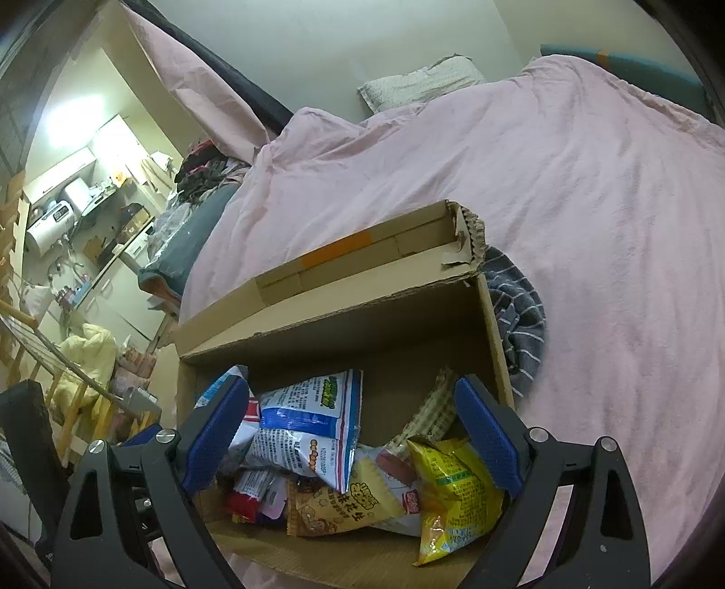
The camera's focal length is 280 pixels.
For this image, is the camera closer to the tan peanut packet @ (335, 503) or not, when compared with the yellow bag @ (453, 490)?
no
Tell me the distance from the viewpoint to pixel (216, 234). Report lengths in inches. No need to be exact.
Roughly 22 inches from the viewpoint.
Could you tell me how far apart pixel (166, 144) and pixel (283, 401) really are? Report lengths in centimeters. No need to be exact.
Best guess: 344 centimeters.
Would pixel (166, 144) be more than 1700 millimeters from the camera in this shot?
yes
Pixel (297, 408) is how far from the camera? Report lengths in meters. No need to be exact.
Around 0.20 meters.
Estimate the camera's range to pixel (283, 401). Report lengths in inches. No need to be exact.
Somewhere near 8 inches.
